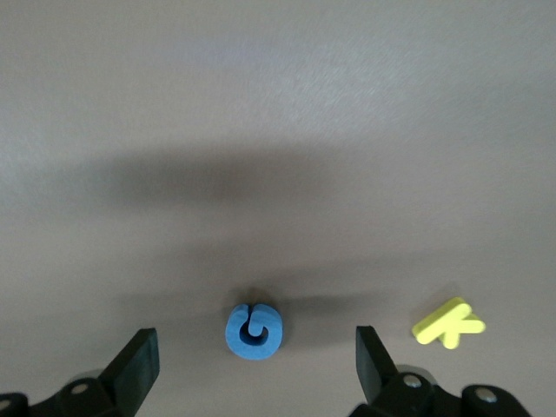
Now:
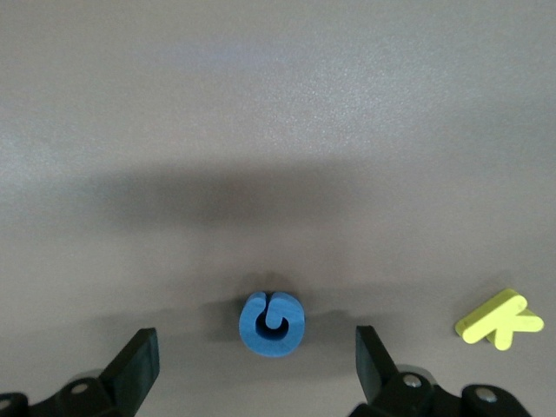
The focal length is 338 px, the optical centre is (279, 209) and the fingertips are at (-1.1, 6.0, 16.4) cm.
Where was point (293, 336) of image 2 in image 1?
[272, 342]
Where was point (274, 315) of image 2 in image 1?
[255, 324]
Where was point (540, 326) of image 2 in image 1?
[482, 328]
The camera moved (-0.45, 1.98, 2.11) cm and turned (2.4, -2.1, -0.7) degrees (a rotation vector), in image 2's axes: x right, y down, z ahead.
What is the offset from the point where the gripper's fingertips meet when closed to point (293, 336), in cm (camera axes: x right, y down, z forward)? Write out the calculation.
Match in image 1: (272, 342)
Lens distortion: small
With the camera's turn undone = (272, 342) rotated by (-2.4, 2.1, 0.7) degrees = (283, 359)
Disparity in y = 359 - 336 = 23 px
Pixels from centre = 359 - 209 = 150 px
Depth = (focal length * move down - pixels from centre * move ahead) / disparity = (338 * 1.98 - 150 * 2.11) / 23 = (669.24 - 316.5) / 23 = 352.74 / 23 = 15.3 cm
Right of the camera = (x - centre x) * depth / focal length = (293 - 279) * 15.3 / 338 = 0.6 cm
Down from the camera = (y - centre y) * depth / focal length = (336 - 209) * 15.3 / 338 = 5.7 cm
From the fingertips = (right, down, depth) - fingertips = (0.6, 5.7, 15.3) - (-1.1, 6.0, 16.4) = (1.7, -0.3, -1.1) cm
Is that point where the fingertips would close? yes
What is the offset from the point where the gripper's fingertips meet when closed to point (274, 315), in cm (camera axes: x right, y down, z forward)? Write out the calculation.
Match in image 1: (255, 324)
Lens distortion: small
With the camera's turn undone = (255, 324) rotated by (-2.4, 2.1, 0.7) degrees = (266, 340)
Disparity in y = 340 - 315 = 25 px
Pixels from centre = 340 - 209 = 131 px
Depth = (focal length * move down - pixels from centre * move ahead) / disparity = (338 * 1.98 - 131 * 2.11) / 25 = (669.24 - 276.41) / 25 = 392.83 / 25 = 15.7 cm
Right of the camera = (x - centre x) * depth / focal length = (274 - 279) * 15.7 / 338 = -0.2 cm
Down from the camera = (y - centre y) * depth / focal length = (315 - 209) * 15.7 / 338 = 4.9 cm
From the fingertips = (right, down, depth) - fingertips = (-0.2, 4.9, 15.7) - (-1.1, 6.0, 16.4) = (0.9, -1.1, -0.7) cm
Is that point where the fingertips would close? maybe
